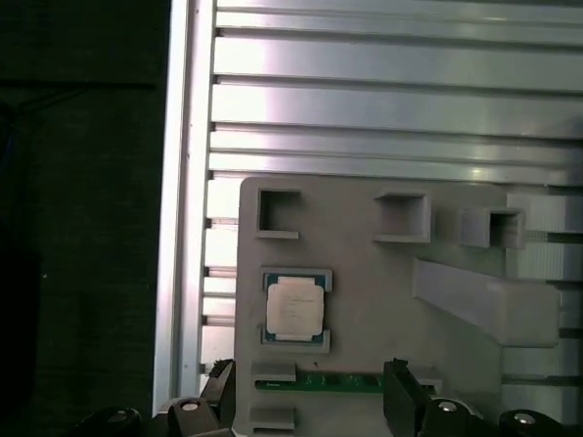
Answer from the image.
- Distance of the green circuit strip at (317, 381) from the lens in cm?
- Approx. 29.4 cm.
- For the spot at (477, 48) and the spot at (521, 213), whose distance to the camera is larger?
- The spot at (477, 48).
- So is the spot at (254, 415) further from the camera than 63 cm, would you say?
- No.
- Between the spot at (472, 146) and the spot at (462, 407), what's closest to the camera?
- The spot at (462, 407).
